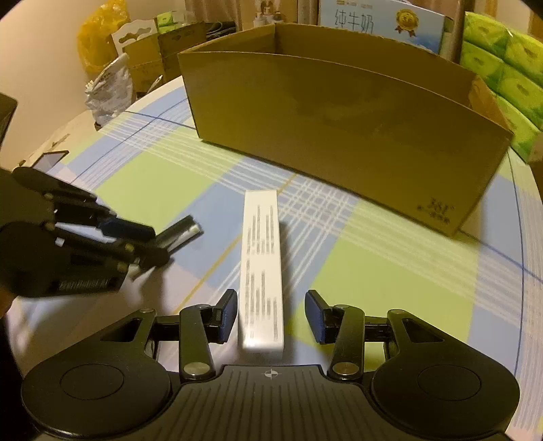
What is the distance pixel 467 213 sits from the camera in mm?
178

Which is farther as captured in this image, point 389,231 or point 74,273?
point 389,231

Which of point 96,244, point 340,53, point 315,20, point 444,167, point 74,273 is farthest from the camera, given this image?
point 315,20

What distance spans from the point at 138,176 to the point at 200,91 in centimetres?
13.0

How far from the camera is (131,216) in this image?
244 mm

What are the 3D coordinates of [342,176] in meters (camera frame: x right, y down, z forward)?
(0.070, -0.057, 0.238)

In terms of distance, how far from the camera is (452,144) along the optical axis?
14.5 centimetres

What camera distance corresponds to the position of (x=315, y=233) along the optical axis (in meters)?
0.223

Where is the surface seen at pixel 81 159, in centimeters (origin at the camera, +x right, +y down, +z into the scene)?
(-32.0, -12.8, 32.8)

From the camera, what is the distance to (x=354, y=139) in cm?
19.8

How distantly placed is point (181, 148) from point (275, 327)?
0.921ft

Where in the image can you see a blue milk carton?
(383, 24)

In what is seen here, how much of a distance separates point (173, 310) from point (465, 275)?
0.850 ft

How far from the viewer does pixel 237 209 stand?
244 millimetres

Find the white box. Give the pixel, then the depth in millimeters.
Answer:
(261, 271), 139 millimeters

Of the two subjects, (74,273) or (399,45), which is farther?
(399,45)

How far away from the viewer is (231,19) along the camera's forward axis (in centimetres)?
119.8

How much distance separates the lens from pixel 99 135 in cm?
37.0

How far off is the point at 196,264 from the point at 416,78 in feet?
1.220
